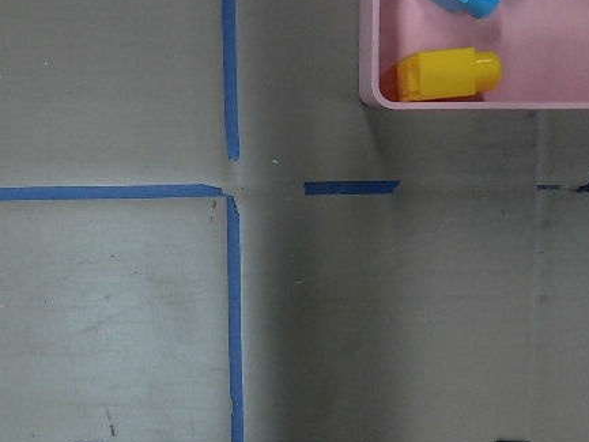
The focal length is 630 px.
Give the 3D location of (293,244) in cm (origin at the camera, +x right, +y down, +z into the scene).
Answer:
(-0.1, 1.8, 50.1)

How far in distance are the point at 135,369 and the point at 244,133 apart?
0.21m

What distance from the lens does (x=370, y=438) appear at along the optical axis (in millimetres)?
524

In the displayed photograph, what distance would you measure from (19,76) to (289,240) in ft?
0.80

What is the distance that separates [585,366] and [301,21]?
0.36 metres

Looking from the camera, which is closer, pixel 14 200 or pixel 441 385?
pixel 14 200

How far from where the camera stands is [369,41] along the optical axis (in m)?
0.41

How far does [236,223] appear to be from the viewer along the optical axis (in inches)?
19.56

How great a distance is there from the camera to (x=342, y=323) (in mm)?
511

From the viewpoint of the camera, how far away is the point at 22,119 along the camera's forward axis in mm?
478

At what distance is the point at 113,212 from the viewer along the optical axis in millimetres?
491

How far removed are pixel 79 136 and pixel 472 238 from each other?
0.32m

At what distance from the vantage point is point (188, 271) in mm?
500

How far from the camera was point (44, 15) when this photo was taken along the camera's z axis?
18.50 inches

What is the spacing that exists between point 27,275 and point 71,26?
0.652ft

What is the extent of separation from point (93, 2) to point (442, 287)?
1.156 ft

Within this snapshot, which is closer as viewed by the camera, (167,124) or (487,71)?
(487,71)

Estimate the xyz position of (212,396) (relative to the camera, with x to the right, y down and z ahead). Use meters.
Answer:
(-0.067, 0.144, 0.513)

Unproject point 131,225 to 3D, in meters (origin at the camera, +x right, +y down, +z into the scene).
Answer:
(-0.130, 0.003, 0.493)

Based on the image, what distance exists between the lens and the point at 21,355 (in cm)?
50.0

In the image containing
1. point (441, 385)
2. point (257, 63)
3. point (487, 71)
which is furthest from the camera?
point (441, 385)

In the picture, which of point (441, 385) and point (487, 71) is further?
point (441, 385)

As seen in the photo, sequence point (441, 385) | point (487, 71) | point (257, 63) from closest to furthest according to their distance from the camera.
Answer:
point (487, 71), point (257, 63), point (441, 385)
